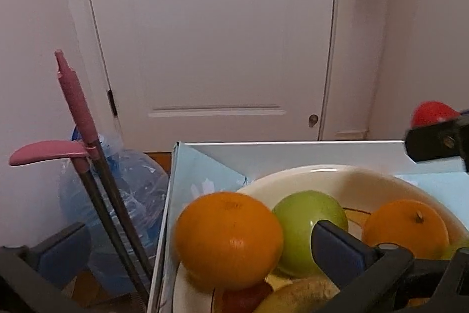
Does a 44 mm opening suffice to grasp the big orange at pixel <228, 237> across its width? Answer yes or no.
No
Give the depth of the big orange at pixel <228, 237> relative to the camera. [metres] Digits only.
0.175
